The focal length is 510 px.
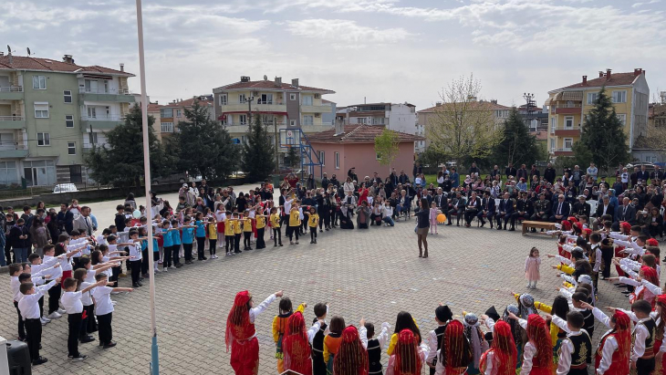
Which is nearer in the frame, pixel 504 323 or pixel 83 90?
pixel 504 323

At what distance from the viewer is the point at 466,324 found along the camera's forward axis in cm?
652

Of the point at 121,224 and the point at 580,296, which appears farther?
the point at 121,224

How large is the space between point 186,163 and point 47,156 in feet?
49.1

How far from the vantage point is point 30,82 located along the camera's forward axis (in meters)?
43.9

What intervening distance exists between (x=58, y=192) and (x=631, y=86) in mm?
52514

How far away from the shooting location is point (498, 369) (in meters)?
6.07

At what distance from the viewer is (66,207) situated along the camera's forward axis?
15.9 m

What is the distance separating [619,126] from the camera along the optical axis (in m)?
40.8

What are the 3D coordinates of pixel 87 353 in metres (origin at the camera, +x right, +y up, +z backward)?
(-4.39, -2.97, -9.03)

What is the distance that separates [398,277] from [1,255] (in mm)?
11560

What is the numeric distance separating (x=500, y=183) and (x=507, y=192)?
276 centimetres

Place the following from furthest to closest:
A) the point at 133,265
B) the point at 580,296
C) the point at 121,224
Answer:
the point at 121,224 → the point at 133,265 → the point at 580,296

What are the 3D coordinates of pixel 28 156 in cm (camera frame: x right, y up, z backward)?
(-2654, 271, -4409)

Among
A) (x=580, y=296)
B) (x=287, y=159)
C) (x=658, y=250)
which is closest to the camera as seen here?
(x=580, y=296)

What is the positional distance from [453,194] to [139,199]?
903 inches

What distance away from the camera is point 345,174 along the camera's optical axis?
36.9 m

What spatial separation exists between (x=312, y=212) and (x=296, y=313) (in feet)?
36.9

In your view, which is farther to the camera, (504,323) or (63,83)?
(63,83)

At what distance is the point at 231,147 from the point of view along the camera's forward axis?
4200 cm

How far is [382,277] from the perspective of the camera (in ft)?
44.1

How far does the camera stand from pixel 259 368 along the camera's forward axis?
824 centimetres

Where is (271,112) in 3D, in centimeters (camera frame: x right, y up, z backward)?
(-731, 889, -6003)
